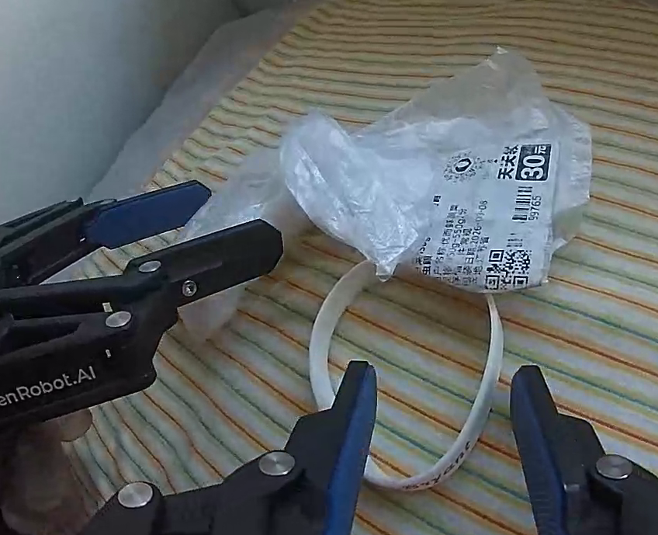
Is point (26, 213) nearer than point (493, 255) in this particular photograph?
No

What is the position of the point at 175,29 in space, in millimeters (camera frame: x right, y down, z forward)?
(-172, -240, 440)

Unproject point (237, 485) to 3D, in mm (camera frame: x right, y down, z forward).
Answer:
(-17, 37, 76)

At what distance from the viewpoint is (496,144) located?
149mm

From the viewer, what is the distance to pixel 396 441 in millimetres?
135

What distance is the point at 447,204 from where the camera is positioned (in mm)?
145

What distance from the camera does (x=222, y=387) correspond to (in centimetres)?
17.6

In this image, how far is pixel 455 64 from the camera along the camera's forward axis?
0.720ft

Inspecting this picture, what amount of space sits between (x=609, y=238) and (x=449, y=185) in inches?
2.21

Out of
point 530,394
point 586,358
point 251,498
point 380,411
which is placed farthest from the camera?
point 380,411

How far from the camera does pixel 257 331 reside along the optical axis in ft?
0.596

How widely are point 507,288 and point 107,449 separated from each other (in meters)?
0.184

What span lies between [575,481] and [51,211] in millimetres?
208

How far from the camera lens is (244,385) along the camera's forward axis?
171mm

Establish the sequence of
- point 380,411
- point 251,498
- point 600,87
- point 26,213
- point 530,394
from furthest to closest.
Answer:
point 26,213, point 600,87, point 380,411, point 530,394, point 251,498

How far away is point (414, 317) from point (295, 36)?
0.247 m

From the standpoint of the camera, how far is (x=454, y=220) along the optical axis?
141mm

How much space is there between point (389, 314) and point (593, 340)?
66 mm

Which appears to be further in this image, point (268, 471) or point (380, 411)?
point (380, 411)

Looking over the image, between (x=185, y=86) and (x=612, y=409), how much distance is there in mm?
390

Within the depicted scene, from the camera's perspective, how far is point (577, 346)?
12.4 cm

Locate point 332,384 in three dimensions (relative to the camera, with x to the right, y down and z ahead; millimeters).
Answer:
(0, 38, 154)

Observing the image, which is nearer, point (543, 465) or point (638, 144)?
point (543, 465)
